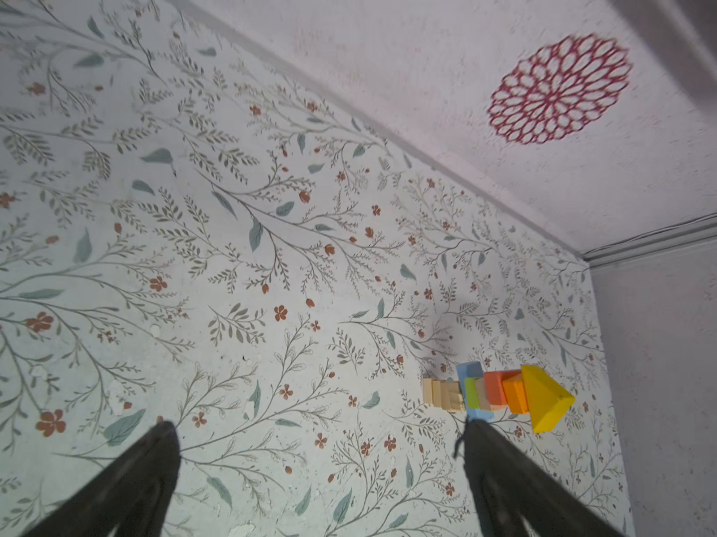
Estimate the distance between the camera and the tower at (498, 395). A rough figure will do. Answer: About 32 centimeters from the camera.
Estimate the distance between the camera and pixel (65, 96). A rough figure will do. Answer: About 28 centimeters from the camera.
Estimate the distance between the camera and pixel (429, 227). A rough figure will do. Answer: About 52 centimeters from the camera.
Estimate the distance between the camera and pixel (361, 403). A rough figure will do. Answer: About 37 centimeters from the camera.
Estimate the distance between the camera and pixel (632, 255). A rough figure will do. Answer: About 77 centimeters from the camera.
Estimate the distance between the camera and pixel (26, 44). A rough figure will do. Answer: About 27 centimeters from the camera.
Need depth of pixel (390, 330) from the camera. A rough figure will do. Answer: It's roughly 42 centimeters from the lens.
